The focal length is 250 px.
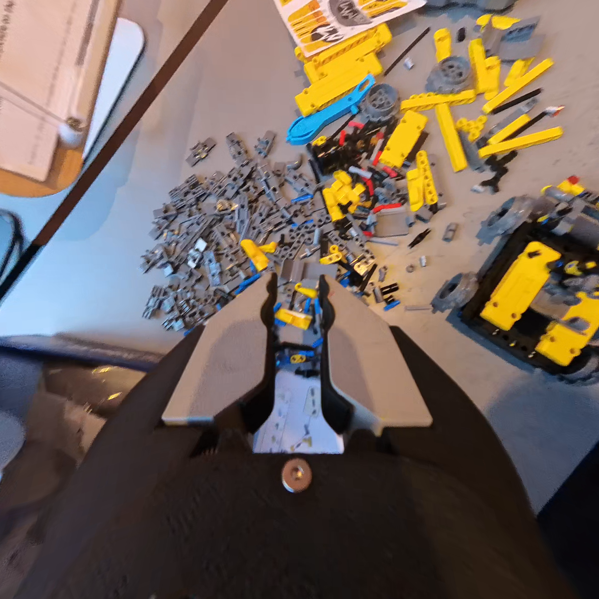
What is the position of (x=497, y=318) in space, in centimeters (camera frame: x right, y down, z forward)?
(16.1, 1.6, 20.4)

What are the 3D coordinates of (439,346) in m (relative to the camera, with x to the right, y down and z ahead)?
(0.137, 0.046, 0.245)

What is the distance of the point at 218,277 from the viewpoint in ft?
0.89

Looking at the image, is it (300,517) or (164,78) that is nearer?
(300,517)

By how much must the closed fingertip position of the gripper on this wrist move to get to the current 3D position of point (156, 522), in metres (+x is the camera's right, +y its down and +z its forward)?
(-0.025, 0.054, -0.109)

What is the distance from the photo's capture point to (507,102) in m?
0.25

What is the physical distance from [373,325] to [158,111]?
14.69 inches

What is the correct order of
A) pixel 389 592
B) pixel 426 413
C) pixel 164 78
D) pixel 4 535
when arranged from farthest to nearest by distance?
1. pixel 164 78
2. pixel 4 535
3. pixel 426 413
4. pixel 389 592

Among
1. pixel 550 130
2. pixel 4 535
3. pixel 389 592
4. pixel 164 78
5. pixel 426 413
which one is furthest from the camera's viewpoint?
pixel 164 78

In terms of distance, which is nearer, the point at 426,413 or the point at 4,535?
the point at 426,413

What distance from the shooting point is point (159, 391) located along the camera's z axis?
0.07m

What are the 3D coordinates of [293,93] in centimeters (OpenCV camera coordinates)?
(-0.7, -23.2, 28.3)

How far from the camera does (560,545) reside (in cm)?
24.6

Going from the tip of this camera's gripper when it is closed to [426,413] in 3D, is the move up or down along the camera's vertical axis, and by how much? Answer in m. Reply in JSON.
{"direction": "down", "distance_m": 0.044}

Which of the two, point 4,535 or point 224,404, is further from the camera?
point 4,535

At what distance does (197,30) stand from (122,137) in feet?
0.52

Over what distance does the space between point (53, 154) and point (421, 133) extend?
0.35m

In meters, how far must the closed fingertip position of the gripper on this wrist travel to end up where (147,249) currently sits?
0.22

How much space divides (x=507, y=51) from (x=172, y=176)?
0.37 metres

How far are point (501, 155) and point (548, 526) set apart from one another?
0.37m

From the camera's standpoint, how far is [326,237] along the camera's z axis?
26.3 centimetres

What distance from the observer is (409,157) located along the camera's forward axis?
0.26 metres

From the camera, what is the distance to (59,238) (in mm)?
309

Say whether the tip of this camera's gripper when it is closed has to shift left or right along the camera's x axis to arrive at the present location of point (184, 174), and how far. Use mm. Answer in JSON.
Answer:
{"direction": "left", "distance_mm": 135}

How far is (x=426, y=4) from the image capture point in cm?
26.9

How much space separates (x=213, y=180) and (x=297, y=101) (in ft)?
0.40

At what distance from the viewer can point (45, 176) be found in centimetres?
22.4
